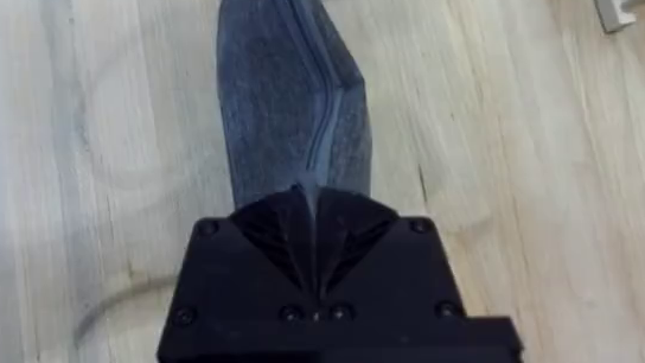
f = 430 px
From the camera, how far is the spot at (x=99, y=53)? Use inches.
11.8 inches.

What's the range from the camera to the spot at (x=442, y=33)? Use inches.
13.1 inches.

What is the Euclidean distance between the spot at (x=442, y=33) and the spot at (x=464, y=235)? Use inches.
6.0 inches.

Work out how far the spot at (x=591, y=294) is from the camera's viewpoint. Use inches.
12.7 inches.

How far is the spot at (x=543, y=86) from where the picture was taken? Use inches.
13.3 inches.

